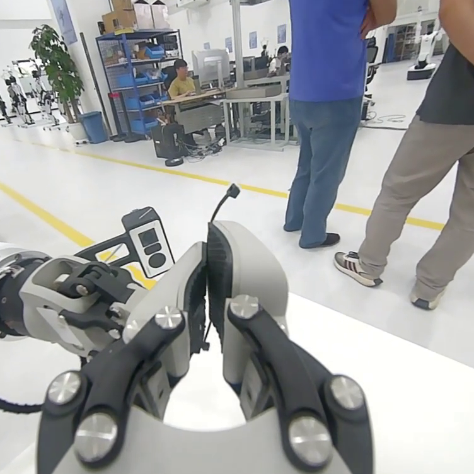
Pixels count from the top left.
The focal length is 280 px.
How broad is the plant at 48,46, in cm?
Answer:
51.6 cm
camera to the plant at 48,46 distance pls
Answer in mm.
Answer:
4554 mm
